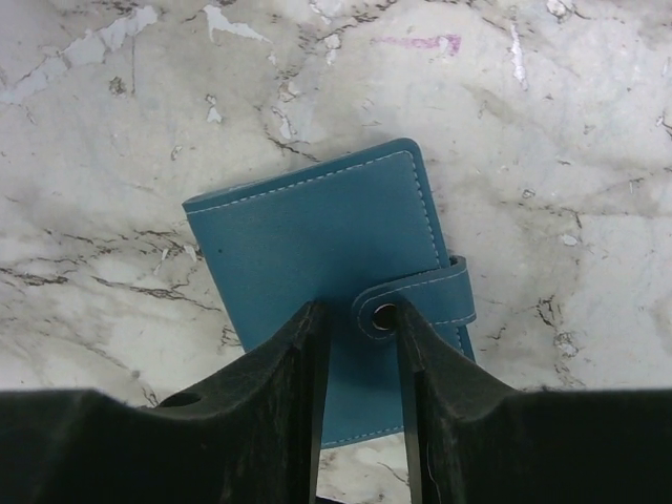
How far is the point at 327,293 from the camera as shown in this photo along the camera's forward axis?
0.152 metres

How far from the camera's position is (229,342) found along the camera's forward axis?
181mm

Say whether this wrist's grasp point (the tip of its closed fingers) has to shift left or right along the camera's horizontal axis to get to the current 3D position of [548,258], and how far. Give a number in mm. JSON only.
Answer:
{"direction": "right", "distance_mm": 66}

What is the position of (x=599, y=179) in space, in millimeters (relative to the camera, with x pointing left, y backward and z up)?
(-87, -143, 24)

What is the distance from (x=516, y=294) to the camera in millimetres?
161

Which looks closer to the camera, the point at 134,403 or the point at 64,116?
the point at 64,116

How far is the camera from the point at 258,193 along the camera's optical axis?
14.4cm

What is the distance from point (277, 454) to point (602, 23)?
0.143 meters

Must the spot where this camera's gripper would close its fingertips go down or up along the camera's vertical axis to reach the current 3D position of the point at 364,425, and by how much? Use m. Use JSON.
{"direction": "down", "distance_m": 0.044}

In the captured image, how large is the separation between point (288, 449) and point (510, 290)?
0.108 metres

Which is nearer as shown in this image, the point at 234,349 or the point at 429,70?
the point at 429,70

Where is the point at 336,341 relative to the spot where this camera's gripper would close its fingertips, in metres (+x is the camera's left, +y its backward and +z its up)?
(0.008, -0.008, -0.011)

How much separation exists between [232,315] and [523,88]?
120mm

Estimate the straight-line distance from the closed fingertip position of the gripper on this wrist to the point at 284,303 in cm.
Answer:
2.7

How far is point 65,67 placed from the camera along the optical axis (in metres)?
0.149

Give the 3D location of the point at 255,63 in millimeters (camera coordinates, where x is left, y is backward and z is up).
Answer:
(24, -142, 58)

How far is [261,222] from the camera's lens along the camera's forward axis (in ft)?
0.480

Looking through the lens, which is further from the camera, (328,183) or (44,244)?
(44,244)

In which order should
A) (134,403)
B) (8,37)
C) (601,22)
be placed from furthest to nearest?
(134,403)
(8,37)
(601,22)

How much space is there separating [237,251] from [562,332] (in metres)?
0.122

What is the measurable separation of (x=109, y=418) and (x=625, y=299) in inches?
6.80

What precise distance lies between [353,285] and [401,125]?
0.176ft

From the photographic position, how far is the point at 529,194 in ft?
0.483

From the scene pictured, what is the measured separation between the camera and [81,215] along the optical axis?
167mm

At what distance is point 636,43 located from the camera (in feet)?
0.417

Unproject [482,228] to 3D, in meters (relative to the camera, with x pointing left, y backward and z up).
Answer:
(-0.051, -0.153, 0.008)

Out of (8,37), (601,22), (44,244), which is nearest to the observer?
(601,22)
